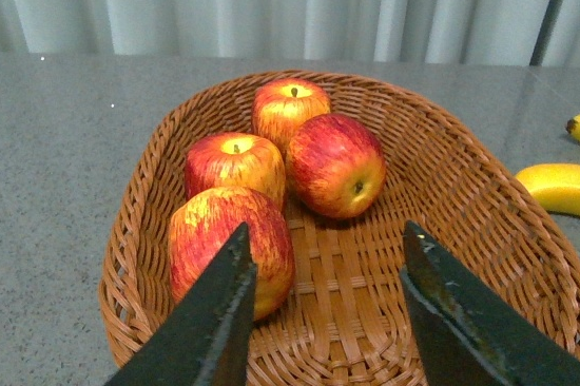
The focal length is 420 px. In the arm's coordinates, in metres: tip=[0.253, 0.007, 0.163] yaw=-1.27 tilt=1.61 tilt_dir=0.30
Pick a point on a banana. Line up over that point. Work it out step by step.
Banana: pixel (567, 188)
Where the gripper would land: below the image
Error right in the image ≈ 0.220 m
Error up in the image ≈ 0.192 m
Image right, in the arm's axes = (cos(yaw), sin(yaw)) = (cos(-1.27), sin(-1.27)) = (0.296, -0.955)
Image up, in the arm's axes = (-sin(yaw), cos(yaw)) = (0.955, 0.296)
Move = error right × image right + error up × image up = 0.220 × (0.296, -0.955) + 0.192 × (0.955, 0.296) = (0.248, -0.153) m
New position = tip + move = (0.253, 0.007) + (0.248, -0.153) = (0.501, -0.146) m
Length of the move = √(0.248² + (-0.153)²) = 0.291 m
Lined up before the move (within 0.02 m)? 0.291 ≥ 0.02, so no
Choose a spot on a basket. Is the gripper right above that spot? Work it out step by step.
Basket: pixel (330, 328)
Where the gripper would land: below the image
Error right in the image ≈ 0.022 m
Error up in the image ≈ 0.078 m
Image right, in the arm's axes = (cos(yaw), sin(yaw)) = (cos(-1.27), sin(-1.27)) = (0.296, -0.955)
Image up, in the arm's axes = (-sin(yaw), cos(yaw)) = (0.955, 0.296)
Move = error right × image right + error up × image up = 0.022 × (0.296, -0.955) + 0.078 × (0.955, 0.296) = (0.081, 0.002) m
New position = tip + move = (0.253, 0.007) + (0.081, 0.002) = (0.334, 0.009) m
Length of the move = √(0.081² + 0.002²) = 0.081 m
Lined up (within 0.02 m)? 0.081 ≥ 0.02, so no
